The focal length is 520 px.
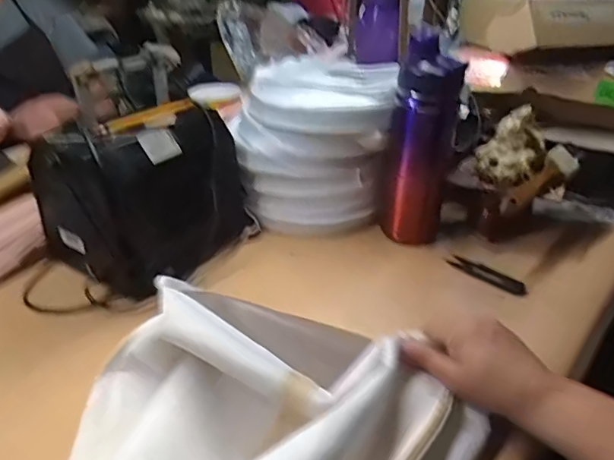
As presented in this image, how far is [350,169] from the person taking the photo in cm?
63.2

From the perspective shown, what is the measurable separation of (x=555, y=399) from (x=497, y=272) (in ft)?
0.788

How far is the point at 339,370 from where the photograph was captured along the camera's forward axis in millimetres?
404

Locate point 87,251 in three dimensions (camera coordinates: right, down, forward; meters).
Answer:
(-0.232, 0.023, 0.554)

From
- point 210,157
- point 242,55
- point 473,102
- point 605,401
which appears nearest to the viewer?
point 605,401

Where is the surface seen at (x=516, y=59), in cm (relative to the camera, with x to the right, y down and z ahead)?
(27.6, -22.5, 68.9)

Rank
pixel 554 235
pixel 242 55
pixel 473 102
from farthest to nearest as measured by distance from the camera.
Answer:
1. pixel 242 55
2. pixel 473 102
3. pixel 554 235

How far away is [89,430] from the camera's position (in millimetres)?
389

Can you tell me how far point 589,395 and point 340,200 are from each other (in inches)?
14.29

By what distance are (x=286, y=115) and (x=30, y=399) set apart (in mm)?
377

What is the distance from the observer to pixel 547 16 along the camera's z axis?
0.647 meters

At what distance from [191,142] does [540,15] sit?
0.453m

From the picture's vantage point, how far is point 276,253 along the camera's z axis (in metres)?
0.635

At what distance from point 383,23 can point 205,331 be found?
1.870ft

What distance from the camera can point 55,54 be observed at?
1.105 meters

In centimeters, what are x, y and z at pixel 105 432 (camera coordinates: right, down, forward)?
(-14.7, 14.8, 38.1)

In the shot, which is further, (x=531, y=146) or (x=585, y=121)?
(x=585, y=121)

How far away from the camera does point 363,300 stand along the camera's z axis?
0.599m

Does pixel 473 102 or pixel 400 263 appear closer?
pixel 400 263

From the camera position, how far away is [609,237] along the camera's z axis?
2.120ft

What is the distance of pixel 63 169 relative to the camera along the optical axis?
0.505m

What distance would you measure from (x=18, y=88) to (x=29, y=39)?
101 mm

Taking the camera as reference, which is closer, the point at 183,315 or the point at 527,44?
the point at 183,315
